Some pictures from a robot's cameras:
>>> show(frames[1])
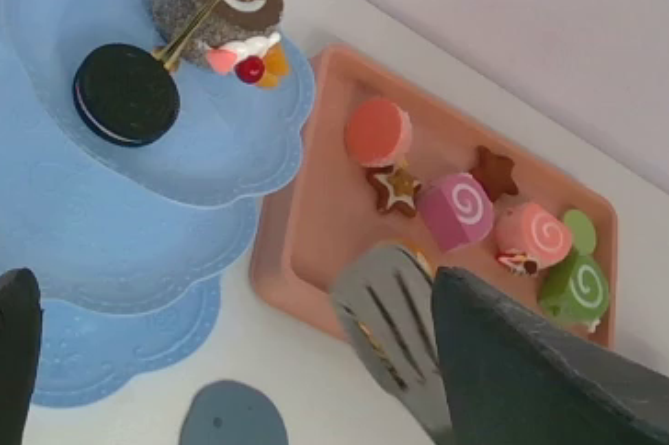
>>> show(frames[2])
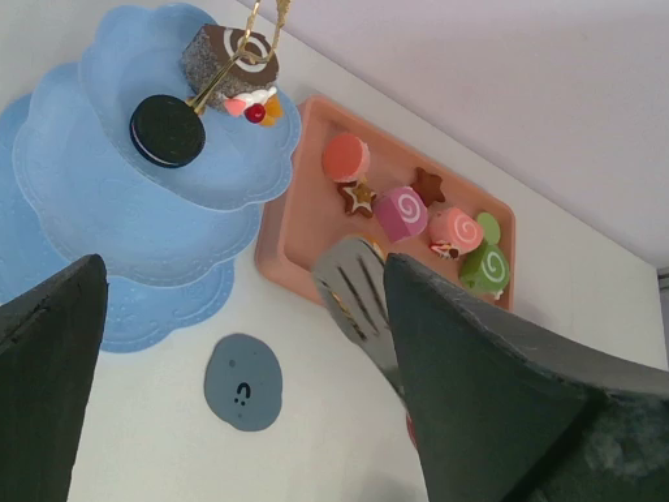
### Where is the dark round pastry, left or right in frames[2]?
left

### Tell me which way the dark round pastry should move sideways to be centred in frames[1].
right

